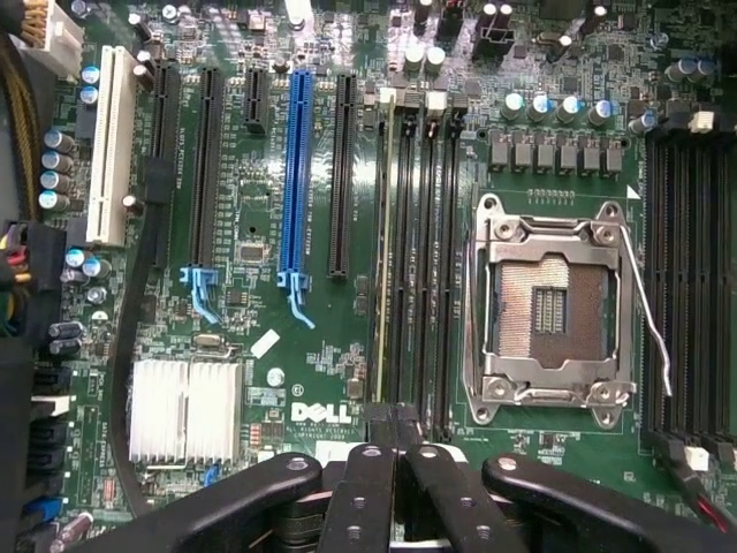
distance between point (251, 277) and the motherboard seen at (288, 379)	0.049 m
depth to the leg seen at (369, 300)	not visible
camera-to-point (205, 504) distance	0.085 m
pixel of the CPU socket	(559, 305)
